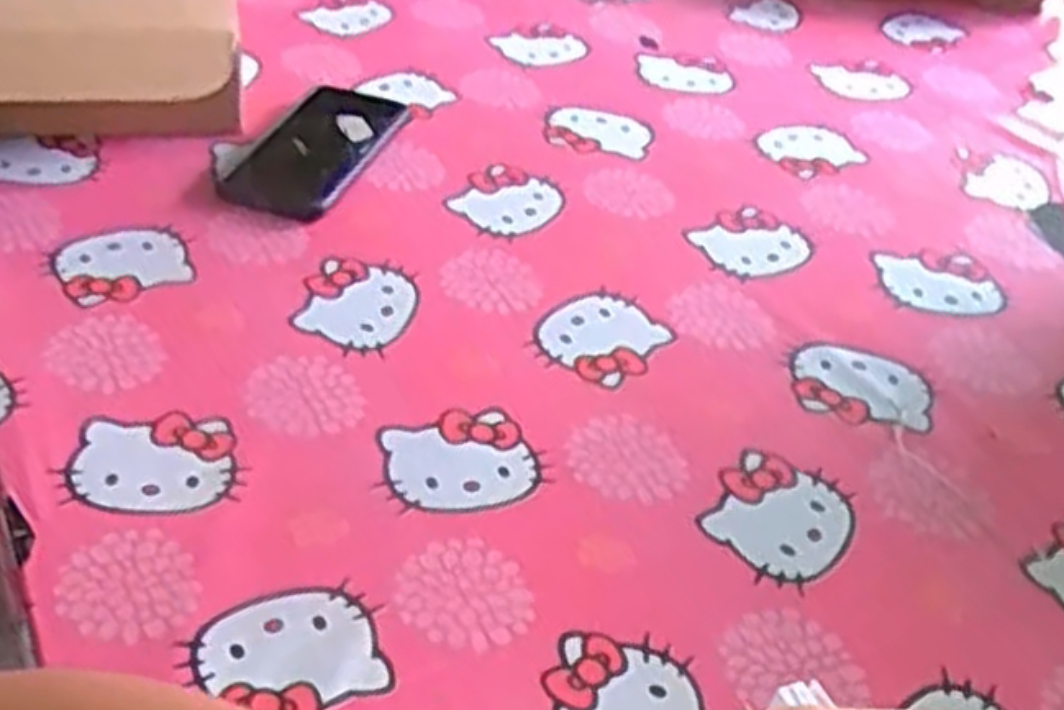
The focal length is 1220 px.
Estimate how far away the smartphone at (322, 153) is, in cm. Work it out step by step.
Opposite edges: (244, 209), (394, 100)
Actual size across the line of sight ≈ 13.0 cm
Size in pixels = sqrt((394 - 244)^2 + (209 - 100)^2) = 185 px
Distance from the camera = focal length * actual size / size in pixels = 1220 * 13.0 / 185 = 85.7 cm
